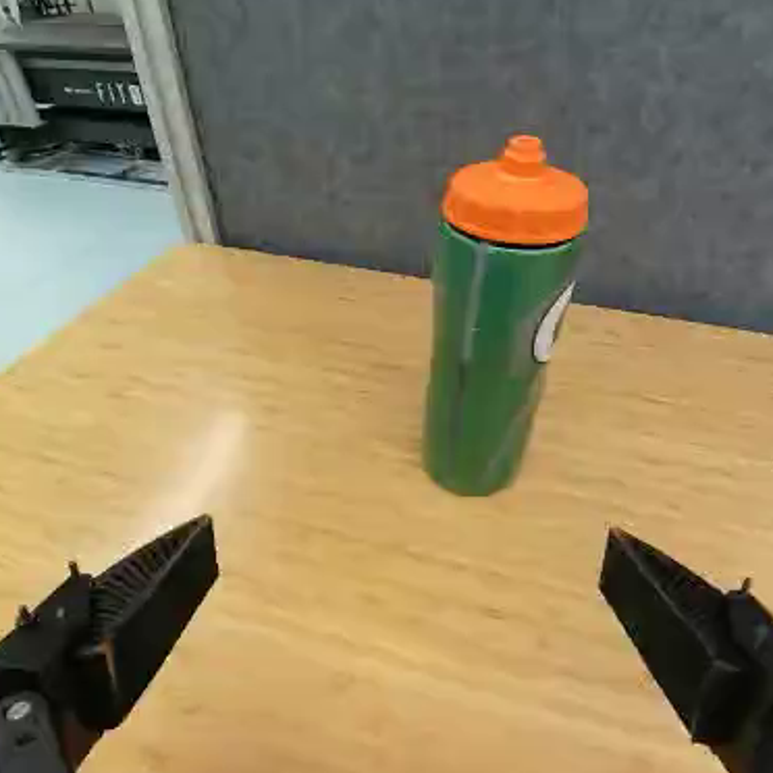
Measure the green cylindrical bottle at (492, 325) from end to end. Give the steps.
Real span ≈ 21.7 cm
Edges: (461, 494), (528, 136)
Span in the image = √((528 − 461)² + (494 − 136)²) = 364 px
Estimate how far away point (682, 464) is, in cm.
38.1
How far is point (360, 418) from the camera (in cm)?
40.7
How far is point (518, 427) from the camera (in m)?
0.311
